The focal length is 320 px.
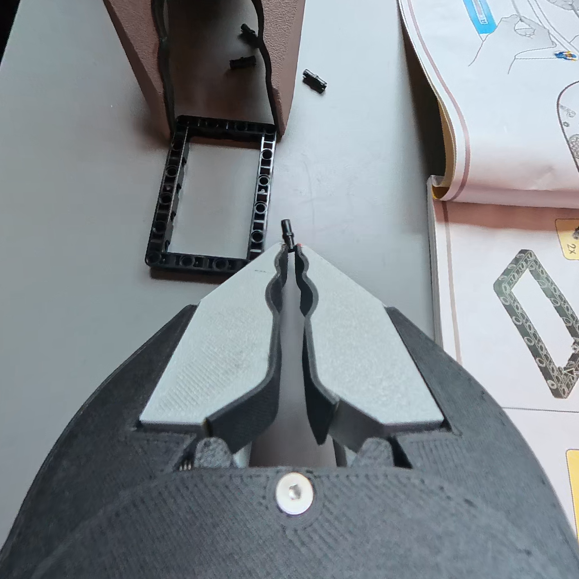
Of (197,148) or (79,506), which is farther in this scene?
(197,148)

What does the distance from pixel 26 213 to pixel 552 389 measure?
271 millimetres

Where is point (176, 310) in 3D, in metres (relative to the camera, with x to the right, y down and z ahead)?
(-0.054, 0.009, 0.154)

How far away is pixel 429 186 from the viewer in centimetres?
17.1

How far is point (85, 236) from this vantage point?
0.160m

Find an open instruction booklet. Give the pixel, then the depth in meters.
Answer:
[526, 84], 0.163 meters

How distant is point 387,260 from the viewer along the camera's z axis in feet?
0.538

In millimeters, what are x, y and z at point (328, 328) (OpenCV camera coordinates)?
(11, 10, 89)

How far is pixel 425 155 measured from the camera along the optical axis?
180mm

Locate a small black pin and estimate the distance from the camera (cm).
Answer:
(286, 228), 15.6 cm

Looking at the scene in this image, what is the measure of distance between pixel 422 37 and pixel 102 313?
0.244m

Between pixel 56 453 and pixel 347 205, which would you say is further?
pixel 347 205

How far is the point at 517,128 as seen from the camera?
5.79 inches

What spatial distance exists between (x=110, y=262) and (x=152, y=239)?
2.5 centimetres

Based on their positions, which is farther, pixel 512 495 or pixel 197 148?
pixel 197 148

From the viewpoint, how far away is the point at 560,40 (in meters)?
0.186

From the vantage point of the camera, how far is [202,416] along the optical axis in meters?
0.066

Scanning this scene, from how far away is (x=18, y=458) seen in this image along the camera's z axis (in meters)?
0.136

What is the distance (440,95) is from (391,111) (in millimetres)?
35
